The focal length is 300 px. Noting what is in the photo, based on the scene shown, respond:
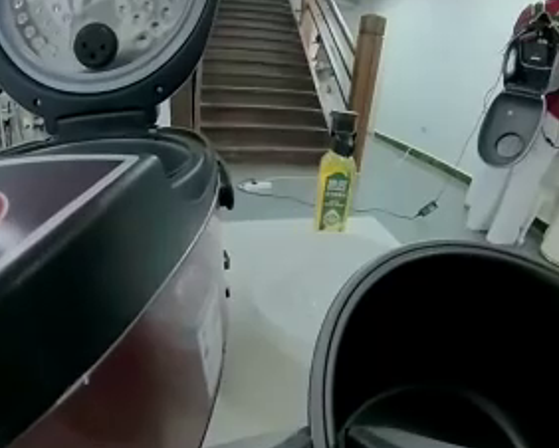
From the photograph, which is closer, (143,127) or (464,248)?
(464,248)

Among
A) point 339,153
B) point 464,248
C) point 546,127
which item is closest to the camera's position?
point 464,248

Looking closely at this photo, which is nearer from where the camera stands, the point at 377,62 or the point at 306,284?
the point at 306,284

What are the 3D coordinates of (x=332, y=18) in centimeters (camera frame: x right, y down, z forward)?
(47.6, -217.4, 290.0)

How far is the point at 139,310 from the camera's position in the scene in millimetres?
88

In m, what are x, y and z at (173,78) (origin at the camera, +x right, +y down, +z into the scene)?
(-0.111, -0.152, 0.302)

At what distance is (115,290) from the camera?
0.256ft

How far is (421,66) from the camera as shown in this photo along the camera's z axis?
3178 millimetres

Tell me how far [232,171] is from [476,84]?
2407 millimetres

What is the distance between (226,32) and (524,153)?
3405 mm

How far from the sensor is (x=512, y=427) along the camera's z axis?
5.12 inches

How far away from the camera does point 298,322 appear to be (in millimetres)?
310

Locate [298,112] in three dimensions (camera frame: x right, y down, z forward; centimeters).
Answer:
(16.3, -108.5, 287.6)

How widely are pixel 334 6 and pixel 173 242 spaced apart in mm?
3635

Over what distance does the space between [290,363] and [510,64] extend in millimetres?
1893

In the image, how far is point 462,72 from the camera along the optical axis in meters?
2.60

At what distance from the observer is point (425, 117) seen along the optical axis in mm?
3215

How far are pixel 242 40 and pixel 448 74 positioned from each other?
2298 millimetres

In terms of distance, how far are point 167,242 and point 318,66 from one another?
368.1 cm

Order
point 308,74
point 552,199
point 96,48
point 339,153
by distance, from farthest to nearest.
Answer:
point 308,74 → point 552,199 → point 339,153 → point 96,48

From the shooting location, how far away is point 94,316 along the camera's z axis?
0.231 feet

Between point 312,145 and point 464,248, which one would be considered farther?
point 312,145

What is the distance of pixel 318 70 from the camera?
128.40 inches
